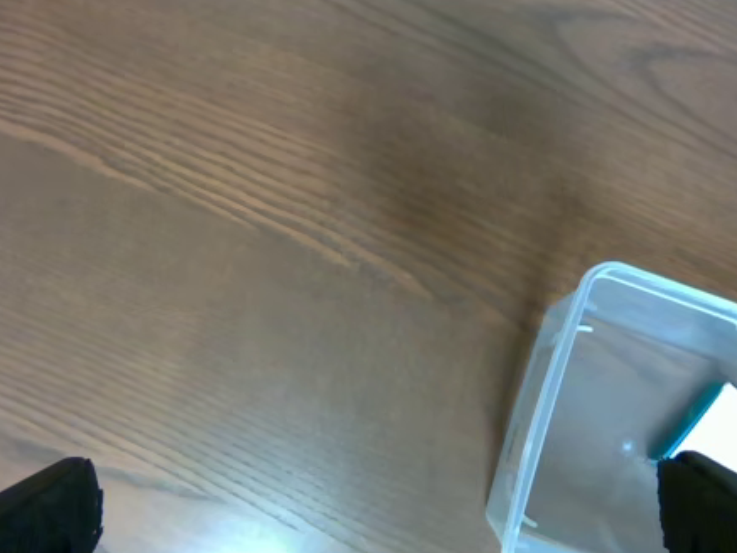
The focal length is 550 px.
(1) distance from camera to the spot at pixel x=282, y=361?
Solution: 15.2 inches
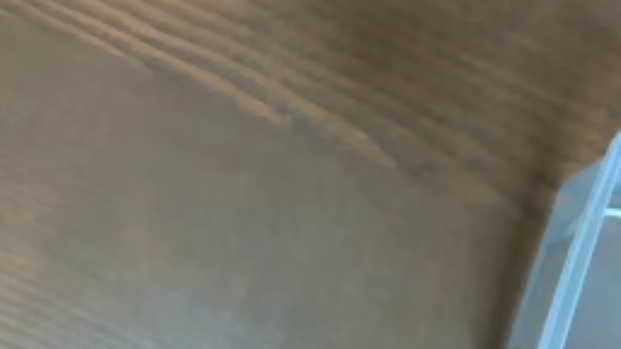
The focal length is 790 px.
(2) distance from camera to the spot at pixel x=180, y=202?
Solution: 15.5 inches
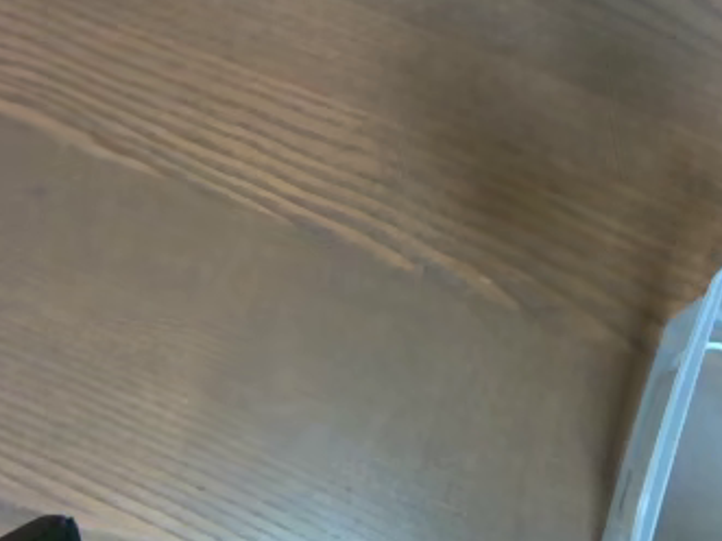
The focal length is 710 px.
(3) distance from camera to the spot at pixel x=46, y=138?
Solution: 17.1 inches
